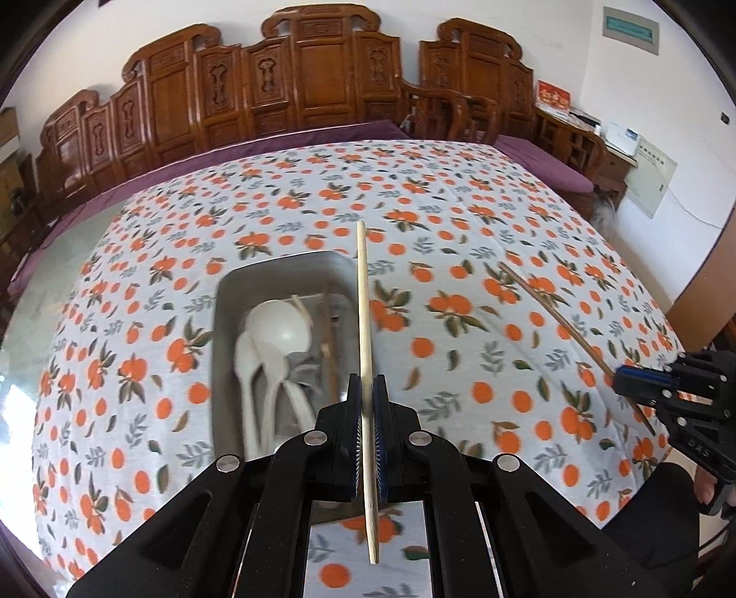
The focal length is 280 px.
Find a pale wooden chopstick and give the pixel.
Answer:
[364,299]

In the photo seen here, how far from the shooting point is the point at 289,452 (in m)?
0.072

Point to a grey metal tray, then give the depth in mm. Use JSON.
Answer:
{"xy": [276, 269], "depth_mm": 247}

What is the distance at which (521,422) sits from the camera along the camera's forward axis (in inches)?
8.02

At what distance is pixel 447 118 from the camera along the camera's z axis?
0.728 m

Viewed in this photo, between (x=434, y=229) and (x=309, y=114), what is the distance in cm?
104.0

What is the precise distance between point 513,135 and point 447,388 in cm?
160.1

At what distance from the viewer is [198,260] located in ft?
1.050

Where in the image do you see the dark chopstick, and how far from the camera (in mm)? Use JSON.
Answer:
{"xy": [576, 335], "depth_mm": 259}

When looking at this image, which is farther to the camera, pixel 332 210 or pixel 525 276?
pixel 332 210

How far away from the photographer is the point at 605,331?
0.264 m

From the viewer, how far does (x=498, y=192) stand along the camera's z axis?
0.460 metres

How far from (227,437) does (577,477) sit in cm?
28.6

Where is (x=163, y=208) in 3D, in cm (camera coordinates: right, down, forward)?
(-40.1, -20.5, 42.1)

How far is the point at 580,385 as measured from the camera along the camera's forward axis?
0.222 metres

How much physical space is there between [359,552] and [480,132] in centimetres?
112.2

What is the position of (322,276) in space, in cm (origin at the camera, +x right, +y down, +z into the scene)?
(-4.3, -3.5, 26.5)

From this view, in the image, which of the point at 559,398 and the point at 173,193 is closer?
the point at 559,398

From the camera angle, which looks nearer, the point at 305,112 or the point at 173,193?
the point at 173,193

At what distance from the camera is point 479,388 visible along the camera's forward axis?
8.86 inches
